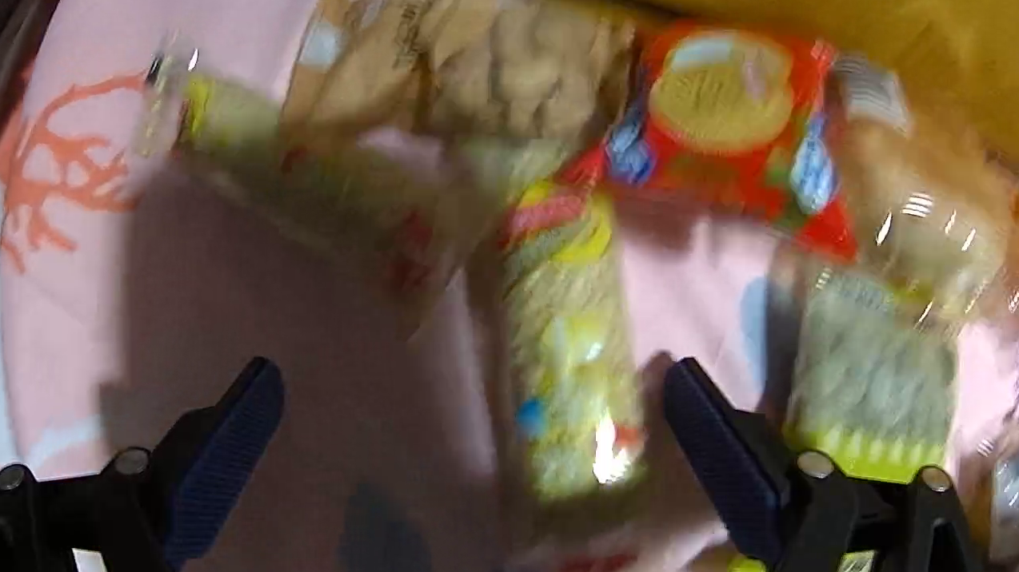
**Question:** teleop here, will the green-yellow snack stick fit between the pads at 1.4 centimetres open?
(A) No
(B) Yes
**Answer:** (A) No

